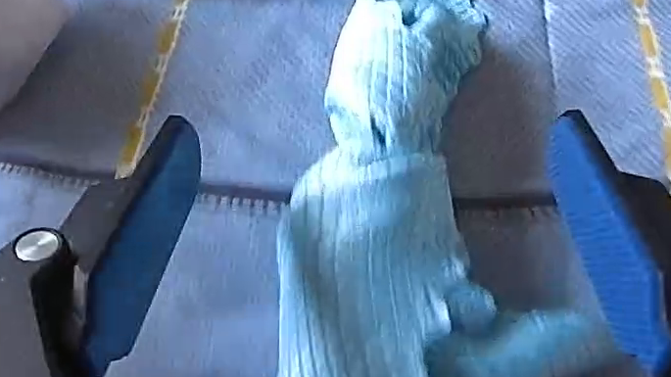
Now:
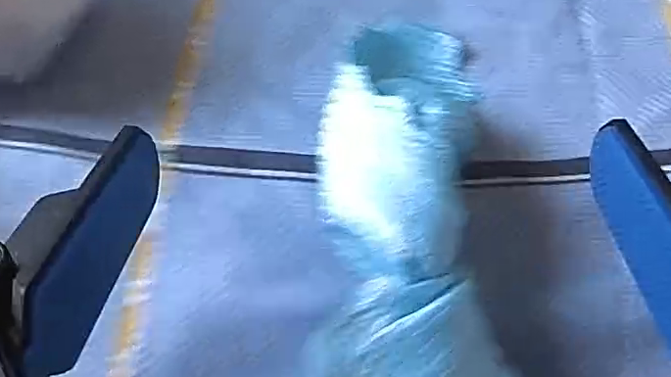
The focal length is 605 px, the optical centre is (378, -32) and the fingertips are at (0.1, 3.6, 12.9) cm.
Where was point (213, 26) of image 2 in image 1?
[175, 54]
